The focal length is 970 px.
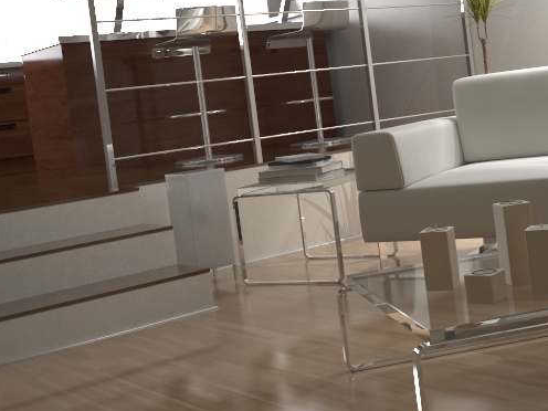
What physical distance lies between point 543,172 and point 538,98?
2.11 feet

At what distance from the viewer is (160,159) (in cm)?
576

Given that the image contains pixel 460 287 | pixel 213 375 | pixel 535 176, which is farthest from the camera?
pixel 535 176

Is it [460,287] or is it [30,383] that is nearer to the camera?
[460,287]

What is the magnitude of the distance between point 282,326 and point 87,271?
840mm

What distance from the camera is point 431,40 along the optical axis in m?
5.70

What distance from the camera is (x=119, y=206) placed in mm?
3960

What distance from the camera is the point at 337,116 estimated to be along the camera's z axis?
657 centimetres

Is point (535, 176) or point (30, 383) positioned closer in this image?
point (30, 383)

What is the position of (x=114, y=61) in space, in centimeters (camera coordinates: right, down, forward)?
(-92, -83, 558)

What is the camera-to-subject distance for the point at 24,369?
10.2 ft

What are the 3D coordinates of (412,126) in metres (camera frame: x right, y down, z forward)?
(0.52, -0.29, 3.57)

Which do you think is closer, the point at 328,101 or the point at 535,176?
the point at 535,176

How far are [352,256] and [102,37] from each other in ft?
7.02

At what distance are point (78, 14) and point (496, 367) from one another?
6.20 metres

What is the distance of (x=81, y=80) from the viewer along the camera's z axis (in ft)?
18.0

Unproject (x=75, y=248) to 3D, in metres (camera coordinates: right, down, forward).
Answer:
(-0.72, 0.15, 3.60)

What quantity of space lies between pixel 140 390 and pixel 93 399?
0.41ft

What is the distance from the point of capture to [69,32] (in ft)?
25.8

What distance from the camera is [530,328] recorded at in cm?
192

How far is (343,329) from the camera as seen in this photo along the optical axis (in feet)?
8.38

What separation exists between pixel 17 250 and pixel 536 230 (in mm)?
2215

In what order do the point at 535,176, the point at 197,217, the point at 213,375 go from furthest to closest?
the point at 197,217 → the point at 535,176 → the point at 213,375
